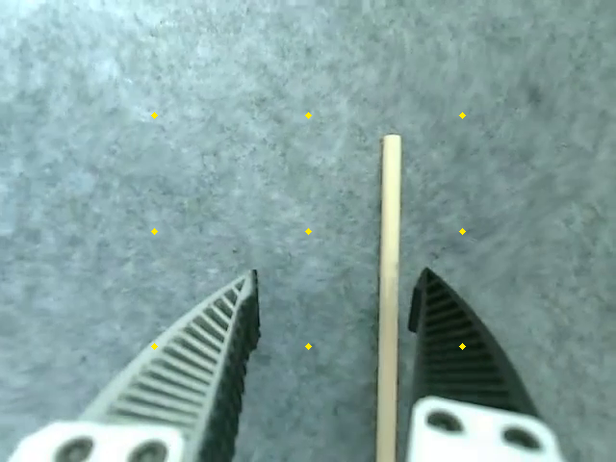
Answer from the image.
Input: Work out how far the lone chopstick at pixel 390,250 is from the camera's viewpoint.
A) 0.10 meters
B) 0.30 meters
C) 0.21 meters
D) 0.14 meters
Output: D) 0.14 meters
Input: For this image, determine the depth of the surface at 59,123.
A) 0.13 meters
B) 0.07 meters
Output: A) 0.13 meters
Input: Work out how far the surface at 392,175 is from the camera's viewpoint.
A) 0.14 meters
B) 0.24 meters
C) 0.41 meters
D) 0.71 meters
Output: A) 0.14 meters
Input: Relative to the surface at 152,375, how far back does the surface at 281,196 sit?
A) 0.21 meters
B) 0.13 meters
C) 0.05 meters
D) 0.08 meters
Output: C) 0.05 meters
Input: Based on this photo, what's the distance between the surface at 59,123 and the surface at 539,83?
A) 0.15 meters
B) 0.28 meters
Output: A) 0.15 meters
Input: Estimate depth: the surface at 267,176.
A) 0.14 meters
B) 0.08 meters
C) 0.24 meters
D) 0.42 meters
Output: A) 0.14 meters
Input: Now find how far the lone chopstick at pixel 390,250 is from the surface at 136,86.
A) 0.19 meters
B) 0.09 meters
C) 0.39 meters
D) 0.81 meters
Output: B) 0.09 meters
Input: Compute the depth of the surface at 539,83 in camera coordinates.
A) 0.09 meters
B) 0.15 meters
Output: B) 0.15 meters
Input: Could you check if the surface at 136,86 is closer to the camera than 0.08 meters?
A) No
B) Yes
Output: A) No
